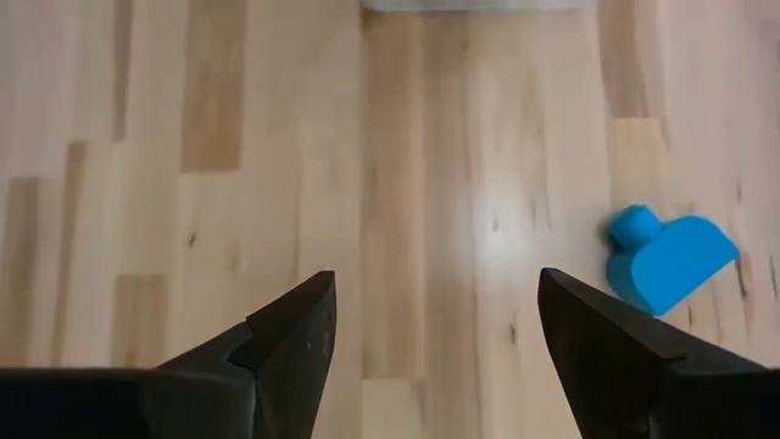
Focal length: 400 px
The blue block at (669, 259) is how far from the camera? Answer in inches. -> 9.2in
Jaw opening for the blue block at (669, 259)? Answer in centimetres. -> 6.7cm
